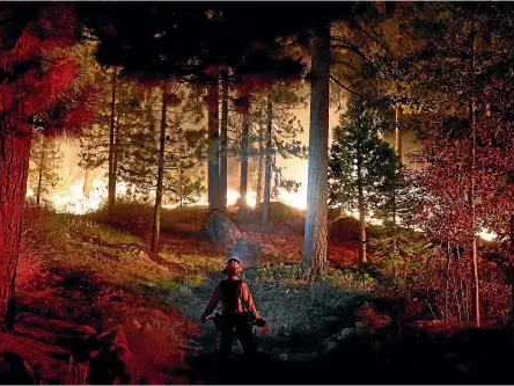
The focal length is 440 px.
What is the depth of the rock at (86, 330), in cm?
628.5
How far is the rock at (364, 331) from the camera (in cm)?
768.0
